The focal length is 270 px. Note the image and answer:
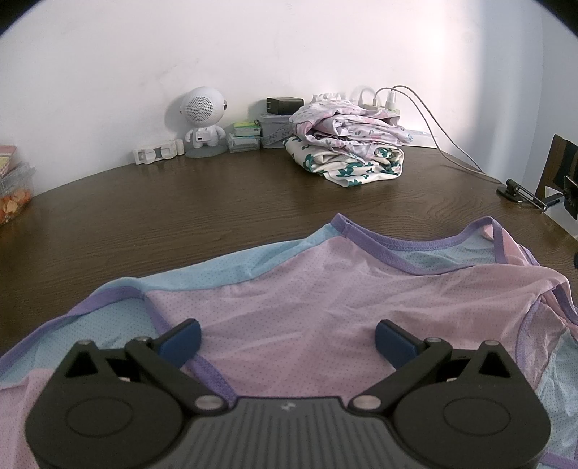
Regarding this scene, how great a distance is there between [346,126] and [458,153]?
610 mm

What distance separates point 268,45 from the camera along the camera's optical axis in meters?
0.408

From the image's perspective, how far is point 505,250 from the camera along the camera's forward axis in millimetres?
208

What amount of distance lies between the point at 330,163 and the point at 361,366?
11.29 inches

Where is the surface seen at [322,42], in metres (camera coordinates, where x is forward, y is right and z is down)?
(0.423, 0.069, -0.458)

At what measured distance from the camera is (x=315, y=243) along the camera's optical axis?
21.9 centimetres

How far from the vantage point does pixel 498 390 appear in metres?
0.053

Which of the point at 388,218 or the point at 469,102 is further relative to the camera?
the point at 469,102

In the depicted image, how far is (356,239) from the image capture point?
220mm

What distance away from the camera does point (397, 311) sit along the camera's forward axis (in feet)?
0.544

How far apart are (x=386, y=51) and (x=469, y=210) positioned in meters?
0.447

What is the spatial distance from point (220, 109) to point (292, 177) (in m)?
0.211

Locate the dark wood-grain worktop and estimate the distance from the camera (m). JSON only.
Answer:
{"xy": [180, 202], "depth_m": 0.304}

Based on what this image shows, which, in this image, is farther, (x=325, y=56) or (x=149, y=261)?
(x=325, y=56)

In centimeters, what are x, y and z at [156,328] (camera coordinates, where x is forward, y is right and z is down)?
(15.1, -8.3, 4.2)

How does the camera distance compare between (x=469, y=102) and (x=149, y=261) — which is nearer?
(x=149, y=261)

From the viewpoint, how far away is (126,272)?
202 mm

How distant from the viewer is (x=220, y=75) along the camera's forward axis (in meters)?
0.423
